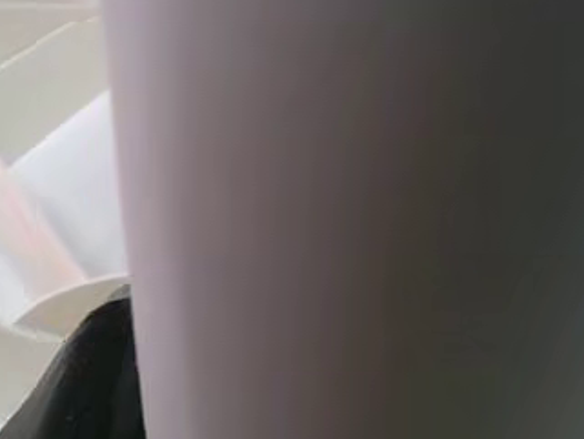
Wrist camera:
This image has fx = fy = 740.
Q: Give me the depth of the surface at (228, 192). (Unit: mm)
A: Looks like 52 mm.
Q: what depth is the surface at (319, 75) at
(Unit: mm)
A: I'd say 47 mm.
Q: how far away is the surface at (66, 392) from the camera in this shot
(Unit: mm)
A: Looks like 64 mm.
Q: Seen from the camera, which is farther off, the surface at (572, 172) or the surface at (91, 343)?
A: The surface at (91, 343) is the farther one.
Q: Please report the distance between the lens and the surface at (206, 24). (Unit: mm)
A: I'd say 48 mm.
Q: Tell me how far it is between the surface at (319, 75) and the surface at (91, 343). (Unit: mm)
A: Looks like 37 mm.
Q: What is the Euclidean distance between the surface at (572, 172) and the surface at (66, 392)? (Unit: mm)
A: The distance is about 45 mm.
